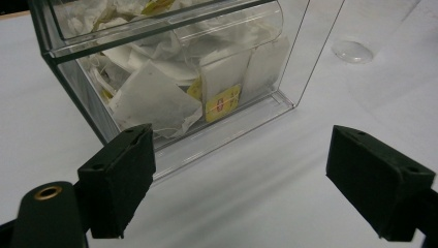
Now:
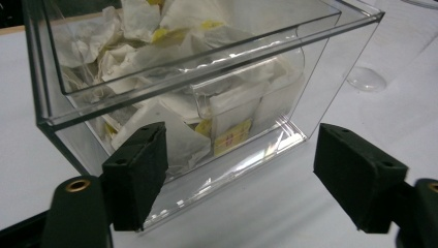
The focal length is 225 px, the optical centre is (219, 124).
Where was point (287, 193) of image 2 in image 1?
[276, 154]
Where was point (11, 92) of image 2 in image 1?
[11, 72]
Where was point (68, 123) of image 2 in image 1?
[68, 56]
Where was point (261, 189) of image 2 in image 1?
[252, 151]
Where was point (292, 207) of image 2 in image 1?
[281, 165]
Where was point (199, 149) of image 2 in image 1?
[192, 112]
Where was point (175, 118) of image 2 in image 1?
[167, 79]
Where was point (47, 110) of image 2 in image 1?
[48, 44]
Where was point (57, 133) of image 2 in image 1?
[59, 67]
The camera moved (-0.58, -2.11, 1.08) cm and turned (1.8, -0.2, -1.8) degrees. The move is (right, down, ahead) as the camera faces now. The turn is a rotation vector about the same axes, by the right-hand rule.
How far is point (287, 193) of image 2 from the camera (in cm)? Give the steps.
In image 1: (276, 154)
Lens distortion: small
Corrected for the turn = (276, 154) rotated by (-1.8, 0.2, 1.8) degrees = (276, 163)
Parallax in y = 163 - 193 = -30 px
Pixels from centre = 163 - 124 = 39 px
Depth = (focal length * move down - pixels from centre * move ahead) / parallax = (225 * (-2.11) - 39 * 1.08) / (-30) = (-474.75 - 42.12) / (-30) = -516.87 / (-30) = 17.2 cm
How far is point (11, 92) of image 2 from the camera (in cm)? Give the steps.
In image 1: (11, 72)
Lens distortion: small
Corrected for the turn = (11, 72) rotated by (-1.8, 0.2, 1.8) degrees = (16, 73)
Parallax in y = 73 - 92 = -19 px
Pixels from centre = 73 - 124 = -51 px
Depth = (focal length * move down - pixels from centre * move ahead) / parallax = (225 * (-2.11) - (-51) * 1.08) / (-19) = (-474.75 - (-55.08)) / (-19) = -419.67 / (-19) = 22.1 cm
